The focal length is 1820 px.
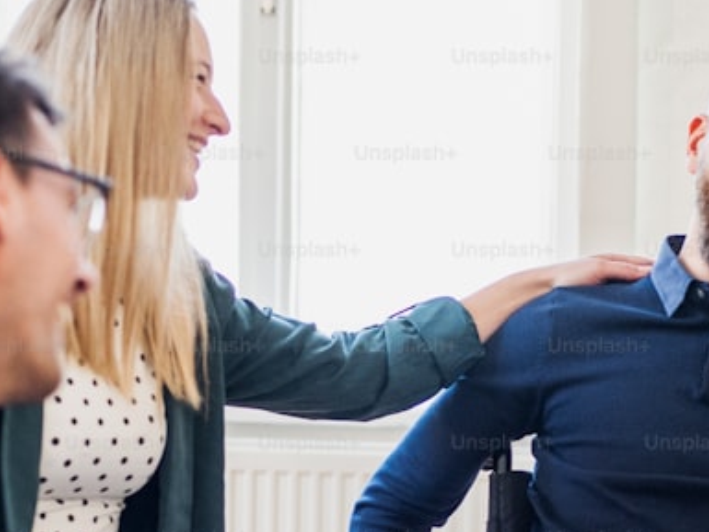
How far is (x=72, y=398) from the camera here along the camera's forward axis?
2.15 m

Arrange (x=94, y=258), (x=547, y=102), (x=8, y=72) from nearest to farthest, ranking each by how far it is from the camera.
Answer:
(x=8, y=72), (x=94, y=258), (x=547, y=102)

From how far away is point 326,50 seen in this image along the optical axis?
12.2 ft

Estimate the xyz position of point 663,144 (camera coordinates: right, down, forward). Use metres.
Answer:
(0.57, -0.22, 3.35)

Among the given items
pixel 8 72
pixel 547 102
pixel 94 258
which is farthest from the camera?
pixel 547 102

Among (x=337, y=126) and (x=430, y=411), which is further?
(x=337, y=126)

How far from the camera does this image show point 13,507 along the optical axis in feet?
6.89

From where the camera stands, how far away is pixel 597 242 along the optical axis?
3.46 m

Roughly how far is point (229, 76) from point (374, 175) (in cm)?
36

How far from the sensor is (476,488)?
3.37 meters

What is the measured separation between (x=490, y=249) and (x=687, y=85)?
56cm

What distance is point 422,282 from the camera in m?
3.68

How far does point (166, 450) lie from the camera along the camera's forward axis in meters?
2.24

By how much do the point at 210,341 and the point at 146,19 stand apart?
0.41 meters

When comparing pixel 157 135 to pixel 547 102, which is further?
pixel 547 102

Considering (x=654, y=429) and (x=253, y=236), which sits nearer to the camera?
(x=654, y=429)

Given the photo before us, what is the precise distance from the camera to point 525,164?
12.0 feet

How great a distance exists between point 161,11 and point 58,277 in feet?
3.38

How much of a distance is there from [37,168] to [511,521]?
1.18 metres

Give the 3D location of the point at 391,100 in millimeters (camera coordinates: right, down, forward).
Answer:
(75, -332, 3689)

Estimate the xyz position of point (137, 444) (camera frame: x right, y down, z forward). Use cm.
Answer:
(-26, 21, 219)

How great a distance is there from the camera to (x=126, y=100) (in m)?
2.29

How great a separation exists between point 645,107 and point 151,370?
1.43 metres
